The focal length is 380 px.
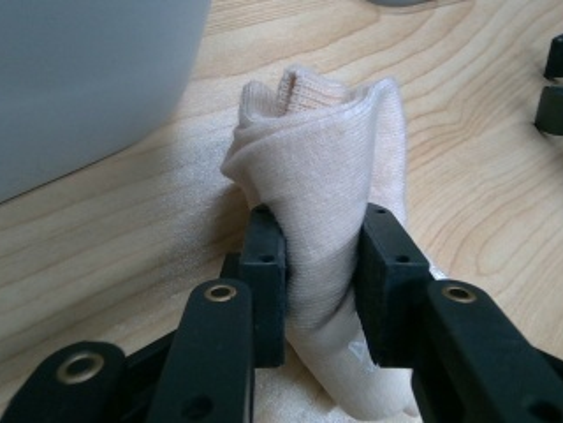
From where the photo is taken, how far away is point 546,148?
0.192m

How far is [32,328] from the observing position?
9.1 cm

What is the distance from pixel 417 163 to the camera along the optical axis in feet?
0.514

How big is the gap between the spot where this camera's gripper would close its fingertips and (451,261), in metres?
0.063

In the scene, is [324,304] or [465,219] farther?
[465,219]

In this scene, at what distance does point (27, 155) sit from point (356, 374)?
90mm

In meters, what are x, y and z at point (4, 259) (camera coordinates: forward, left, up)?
(0.094, 0.069, -0.012)

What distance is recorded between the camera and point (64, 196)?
0.104 meters

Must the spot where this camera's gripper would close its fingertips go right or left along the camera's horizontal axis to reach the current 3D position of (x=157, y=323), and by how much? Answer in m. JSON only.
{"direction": "left", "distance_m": 0.042}

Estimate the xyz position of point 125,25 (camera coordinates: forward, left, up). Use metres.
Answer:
(0.068, 0.028, 0.033)

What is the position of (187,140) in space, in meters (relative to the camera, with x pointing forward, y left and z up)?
(0.124, 0.031, 0.023)

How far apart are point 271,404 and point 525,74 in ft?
0.715

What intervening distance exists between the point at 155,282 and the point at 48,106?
2.02 inches

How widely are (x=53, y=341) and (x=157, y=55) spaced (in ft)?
0.235

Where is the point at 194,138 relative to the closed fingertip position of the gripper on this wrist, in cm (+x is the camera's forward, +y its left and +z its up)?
(1.1, 3.8, 3.1)

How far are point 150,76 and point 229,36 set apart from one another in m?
0.069

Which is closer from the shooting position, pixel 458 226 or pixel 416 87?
pixel 458 226

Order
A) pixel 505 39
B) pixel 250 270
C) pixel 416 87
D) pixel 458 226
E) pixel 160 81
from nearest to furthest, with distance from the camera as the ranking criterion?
pixel 250 270 < pixel 160 81 < pixel 458 226 < pixel 416 87 < pixel 505 39

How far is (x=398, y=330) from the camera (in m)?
0.074

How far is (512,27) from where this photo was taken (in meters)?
0.228

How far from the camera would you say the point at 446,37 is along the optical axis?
0.198 meters

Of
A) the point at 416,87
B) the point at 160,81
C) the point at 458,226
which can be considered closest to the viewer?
the point at 160,81

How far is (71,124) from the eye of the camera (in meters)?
0.085

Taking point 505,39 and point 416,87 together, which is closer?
point 416,87

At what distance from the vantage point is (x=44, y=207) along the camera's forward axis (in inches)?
4.00

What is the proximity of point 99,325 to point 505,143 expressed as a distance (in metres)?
0.186

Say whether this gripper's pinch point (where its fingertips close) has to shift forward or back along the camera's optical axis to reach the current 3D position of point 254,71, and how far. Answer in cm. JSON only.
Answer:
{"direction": "forward", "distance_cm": 3.1}
